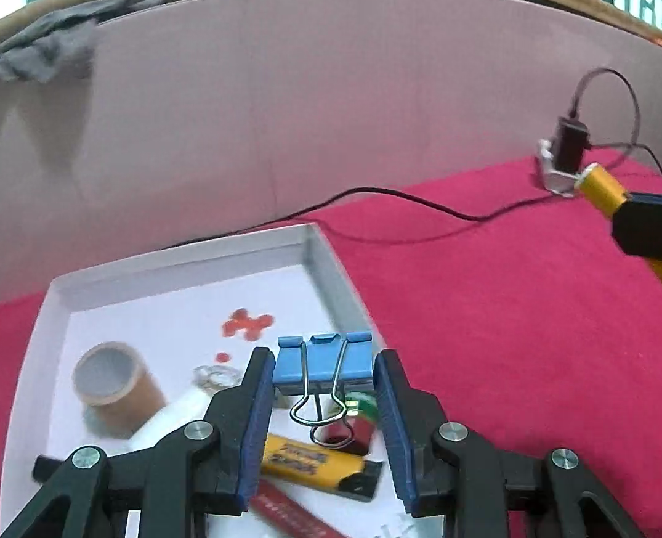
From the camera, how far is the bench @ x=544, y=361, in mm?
246 millimeters.

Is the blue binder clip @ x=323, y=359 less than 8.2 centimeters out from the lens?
No.

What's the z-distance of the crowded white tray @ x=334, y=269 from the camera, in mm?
290 millimeters.

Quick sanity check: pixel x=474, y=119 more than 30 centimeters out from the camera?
Yes.

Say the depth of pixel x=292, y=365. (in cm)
11.8 centimeters.

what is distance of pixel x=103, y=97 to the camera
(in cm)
26.6 centimeters.

